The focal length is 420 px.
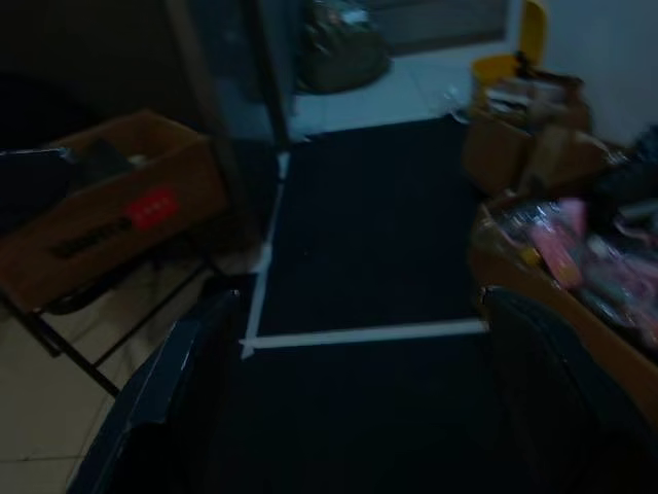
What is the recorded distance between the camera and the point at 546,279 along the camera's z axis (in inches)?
28.08

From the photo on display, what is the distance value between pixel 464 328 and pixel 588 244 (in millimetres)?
352

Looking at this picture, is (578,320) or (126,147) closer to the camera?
(578,320)

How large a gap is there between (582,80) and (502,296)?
1.30 metres

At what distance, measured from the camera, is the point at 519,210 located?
0.80m

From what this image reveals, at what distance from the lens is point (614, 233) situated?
2.532ft

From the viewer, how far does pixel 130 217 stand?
80.5 centimetres

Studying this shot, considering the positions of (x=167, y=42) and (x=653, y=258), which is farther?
(x=167, y=42)

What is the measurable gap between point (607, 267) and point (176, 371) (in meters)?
0.80

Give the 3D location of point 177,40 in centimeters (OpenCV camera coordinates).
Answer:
(-35.0, -46.1, 95.9)

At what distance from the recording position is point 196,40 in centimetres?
96.3

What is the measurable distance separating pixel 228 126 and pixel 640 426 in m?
1.13

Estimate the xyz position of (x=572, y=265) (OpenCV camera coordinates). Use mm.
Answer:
(407, 41, 694)

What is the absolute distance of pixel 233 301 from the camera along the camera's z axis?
4.26 inches

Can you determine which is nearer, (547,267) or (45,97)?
(547,267)

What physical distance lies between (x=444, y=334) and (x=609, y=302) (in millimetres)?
392

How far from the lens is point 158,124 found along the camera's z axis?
39.75 inches

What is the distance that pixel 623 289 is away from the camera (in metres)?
0.66

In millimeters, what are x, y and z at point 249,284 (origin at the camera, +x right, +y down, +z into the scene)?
(-235, 129, 1231)

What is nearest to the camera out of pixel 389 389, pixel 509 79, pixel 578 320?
pixel 578 320

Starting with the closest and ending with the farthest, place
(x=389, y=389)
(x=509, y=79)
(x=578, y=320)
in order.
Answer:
(x=578, y=320) < (x=389, y=389) < (x=509, y=79)

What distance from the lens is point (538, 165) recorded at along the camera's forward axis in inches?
42.53

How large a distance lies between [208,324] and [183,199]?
2.724 ft
